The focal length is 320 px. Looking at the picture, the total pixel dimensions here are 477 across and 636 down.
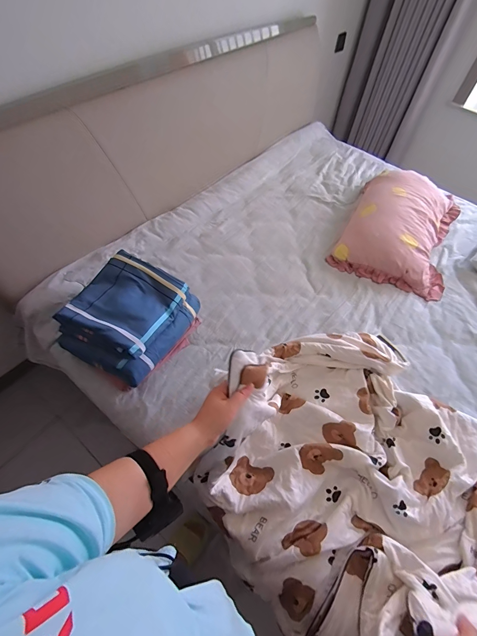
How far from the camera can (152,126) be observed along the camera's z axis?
121.5 cm

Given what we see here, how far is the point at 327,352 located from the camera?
97.5 cm

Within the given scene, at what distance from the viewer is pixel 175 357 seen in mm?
1041

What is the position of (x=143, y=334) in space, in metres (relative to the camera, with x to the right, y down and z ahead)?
(-0.266, 0.046, 0.894)

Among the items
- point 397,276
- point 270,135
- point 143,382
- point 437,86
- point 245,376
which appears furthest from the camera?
point 437,86

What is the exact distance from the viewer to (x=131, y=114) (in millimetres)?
1137

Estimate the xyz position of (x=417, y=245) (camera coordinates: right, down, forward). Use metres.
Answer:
(0.723, -0.293, 1.290)

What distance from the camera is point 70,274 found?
1.135 meters

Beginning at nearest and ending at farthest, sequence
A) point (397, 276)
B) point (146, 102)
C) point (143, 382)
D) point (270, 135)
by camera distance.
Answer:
1. point (143, 382)
2. point (146, 102)
3. point (397, 276)
4. point (270, 135)

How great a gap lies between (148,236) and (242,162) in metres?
0.683

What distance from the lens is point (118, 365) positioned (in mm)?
888

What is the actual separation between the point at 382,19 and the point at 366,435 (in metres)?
2.504

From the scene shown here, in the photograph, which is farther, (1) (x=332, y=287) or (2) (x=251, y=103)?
(2) (x=251, y=103)

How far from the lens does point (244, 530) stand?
2.487ft

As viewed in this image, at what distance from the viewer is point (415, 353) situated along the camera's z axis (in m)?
1.114

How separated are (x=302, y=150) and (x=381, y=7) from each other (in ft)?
3.618

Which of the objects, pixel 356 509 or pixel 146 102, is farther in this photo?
pixel 146 102

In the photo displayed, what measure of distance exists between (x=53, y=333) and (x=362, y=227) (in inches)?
49.07

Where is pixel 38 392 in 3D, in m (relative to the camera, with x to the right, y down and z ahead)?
(-0.985, 0.365, 1.574)

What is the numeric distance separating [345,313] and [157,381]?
71.0 centimetres

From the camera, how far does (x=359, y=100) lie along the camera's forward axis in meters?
2.320

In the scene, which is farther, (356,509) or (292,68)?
(292,68)

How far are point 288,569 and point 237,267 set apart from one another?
3.129ft
